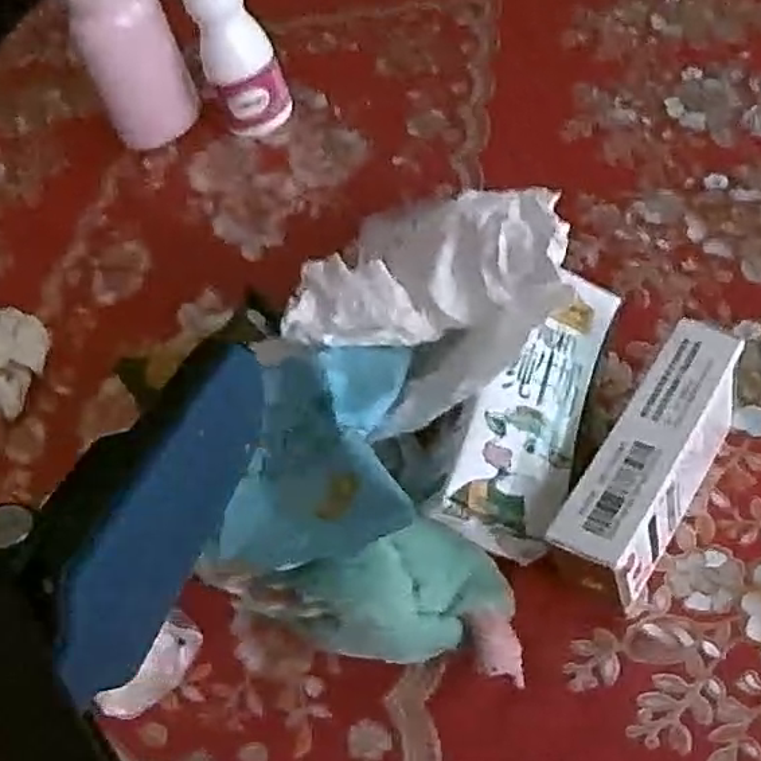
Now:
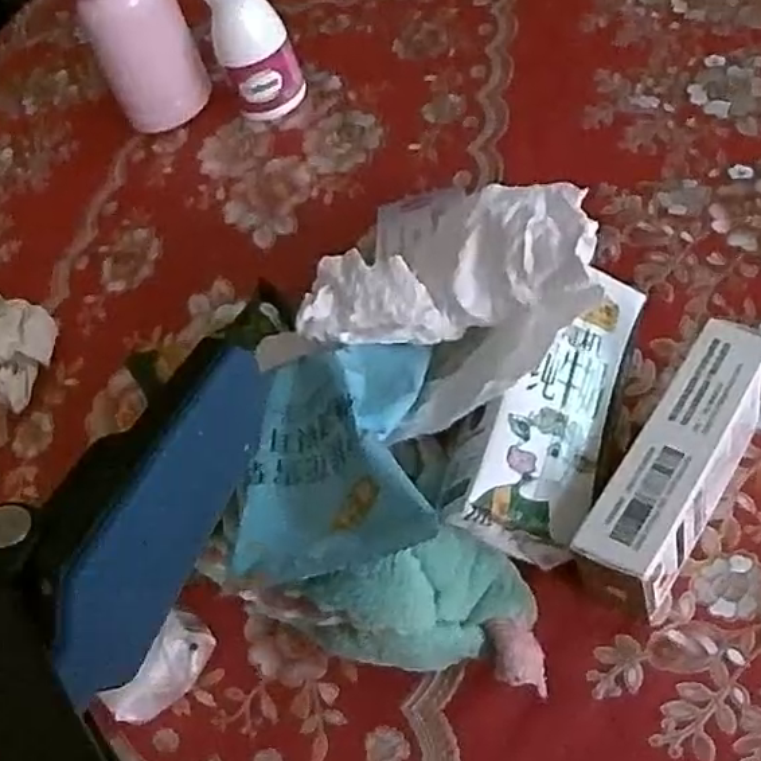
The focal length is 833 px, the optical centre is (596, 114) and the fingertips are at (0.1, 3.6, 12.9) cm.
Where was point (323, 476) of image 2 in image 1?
[306, 471]
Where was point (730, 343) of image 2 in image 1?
[701, 342]
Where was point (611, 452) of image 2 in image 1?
[585, 448]
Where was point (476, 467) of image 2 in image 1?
[454, 462]
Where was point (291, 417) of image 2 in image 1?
[276, 417]
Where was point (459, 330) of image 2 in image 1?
[437, 331]
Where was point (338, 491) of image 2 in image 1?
[319, 484]
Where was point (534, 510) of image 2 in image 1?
[510, 503]
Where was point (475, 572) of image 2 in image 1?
[454, 564]
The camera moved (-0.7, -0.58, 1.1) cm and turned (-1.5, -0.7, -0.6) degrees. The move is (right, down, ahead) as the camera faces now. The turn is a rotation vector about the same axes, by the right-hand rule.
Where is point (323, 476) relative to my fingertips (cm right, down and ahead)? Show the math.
Match in image 1: (306, 471)
Lens distortion: large, but it has little effect on this depth
Without the rotation = (306, 471) rotated by (1.5, 0.7, 0.6) degrees = (317, 441)
Disparity in y = 441 - 476 = -35 px
Pixels from centre = 441 - 114 = 327 px
Depth = (focal length * move down - pixels from centre * move ahead) / disparity = (833 * (-0.58) - 327 * 1.1) / (-35) = (-483.14 - 359.7) / (-35) = -842.84 / (-35) = 24.1 cm
Right of the camera ≈ -8.8 cm
Down from the camera ≈ 11.7 cm
From the fingertips = (right, down, depth) - fingertips = (-8.8, 11.7, 24.1) - (0.1, 3.6, 12.9) = (-8.9, 8.1, 11.2) cm
Is that point where the fingertips would close? no
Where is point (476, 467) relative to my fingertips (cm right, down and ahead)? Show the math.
Match in image 1: (454, 462)
Lens distortion: large, but it has little effect on this depth
Without the rotation = (454, 462) rotated by (1.5, 0.7, 0.6) degrees = (462, 435)
Disparity in y = 435 - 467 = -32 px
Pixels from centre = 435 - 114 = 321 px
Depth = (focal length * move down - pixels from centre * move ahead) / disparity = (833 * (-0.58) - 321 * 1.1) / (-32) = (-483.14 - 353.1) / (-32) = -836.24 / (-32) = 26.1 cm
Right of the camera ≈ -4.1 cm
Down from the camera ≈ 11.9 cm
From the fingertips = (right, down, depth) - fingertips = (-4.1, 11.9, 26.1) - (0.1, 3.6, 12.9) = (-4.2, 8.3, 13.2) cm
Is that point where the fingertips would close? no
